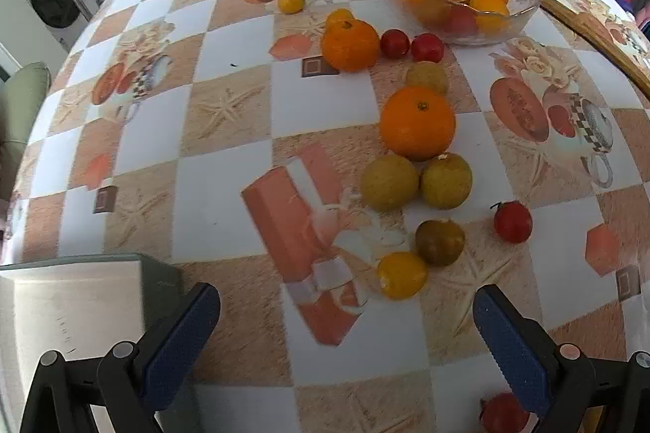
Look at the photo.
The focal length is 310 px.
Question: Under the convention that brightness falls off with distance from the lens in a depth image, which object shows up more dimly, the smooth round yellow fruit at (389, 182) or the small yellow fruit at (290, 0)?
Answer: the small yellow fruit

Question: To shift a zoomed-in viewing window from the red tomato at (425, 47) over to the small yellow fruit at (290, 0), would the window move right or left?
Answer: left

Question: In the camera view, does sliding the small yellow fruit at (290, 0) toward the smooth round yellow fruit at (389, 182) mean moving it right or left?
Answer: right

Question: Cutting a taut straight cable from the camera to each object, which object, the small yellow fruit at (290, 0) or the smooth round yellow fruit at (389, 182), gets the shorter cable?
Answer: the smooth round yellow fruit

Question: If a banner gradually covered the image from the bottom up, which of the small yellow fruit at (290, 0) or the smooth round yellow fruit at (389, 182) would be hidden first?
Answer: the smooth round yellow fruit

